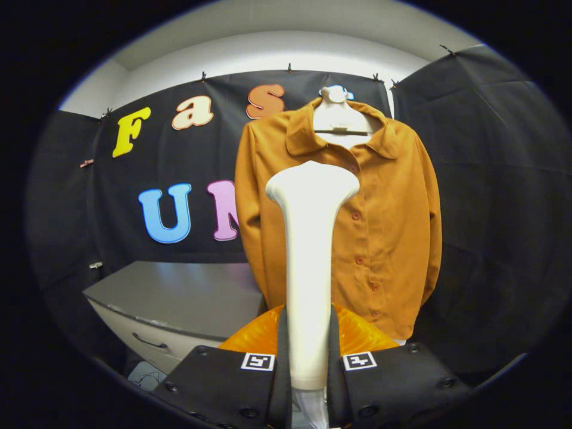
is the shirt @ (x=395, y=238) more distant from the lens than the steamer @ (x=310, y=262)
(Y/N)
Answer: Y.
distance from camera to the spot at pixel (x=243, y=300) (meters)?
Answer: 0.324 meters.
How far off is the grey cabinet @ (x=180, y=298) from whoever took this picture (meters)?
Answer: 0.334 meters.
